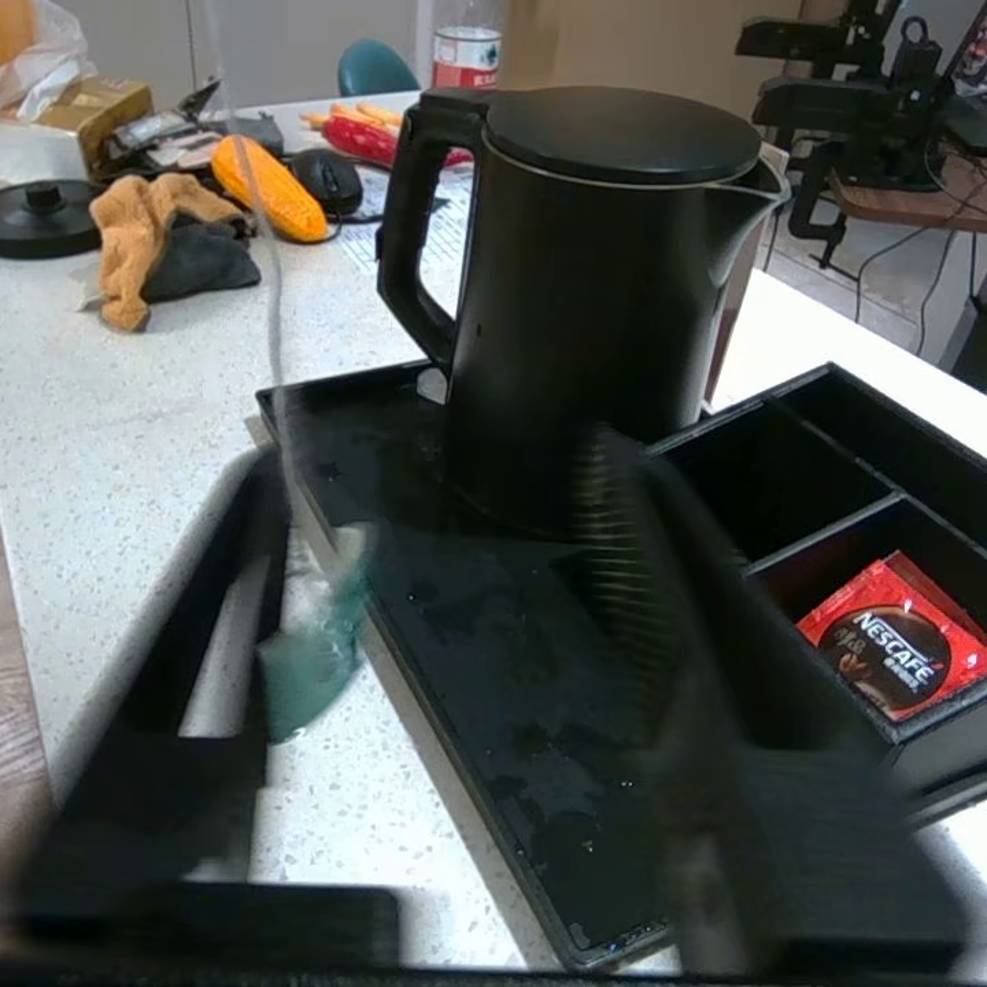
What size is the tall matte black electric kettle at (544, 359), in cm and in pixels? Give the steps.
Real span ≈ 23.3 cm
Opposite edges: (504, 521), (613, 87)
Apparent span = √((613 − 504)² + (521 − 87)²) = 447 px
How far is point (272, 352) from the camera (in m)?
0.677
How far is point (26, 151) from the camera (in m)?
0.855
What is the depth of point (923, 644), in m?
0.332
